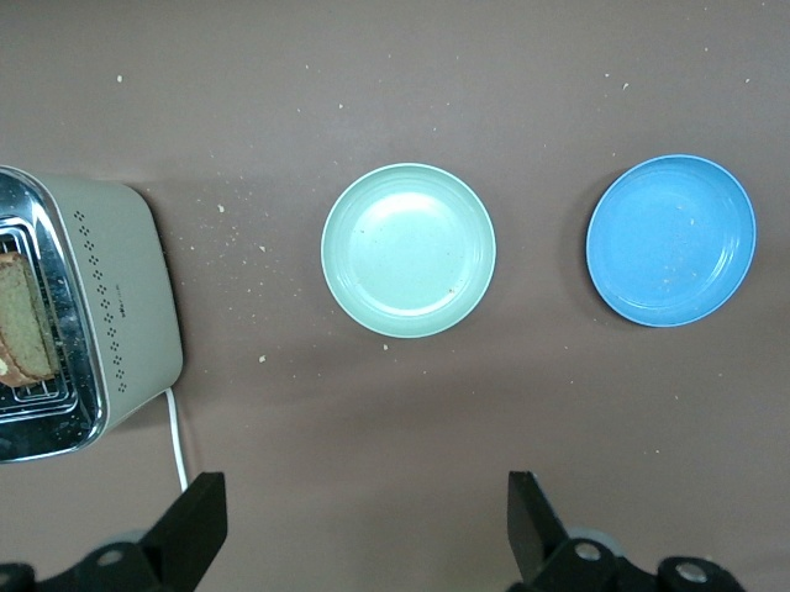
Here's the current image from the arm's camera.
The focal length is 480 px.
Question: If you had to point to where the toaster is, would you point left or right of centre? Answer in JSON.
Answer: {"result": "left"}

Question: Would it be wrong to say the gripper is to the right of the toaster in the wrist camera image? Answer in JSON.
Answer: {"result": "no"}

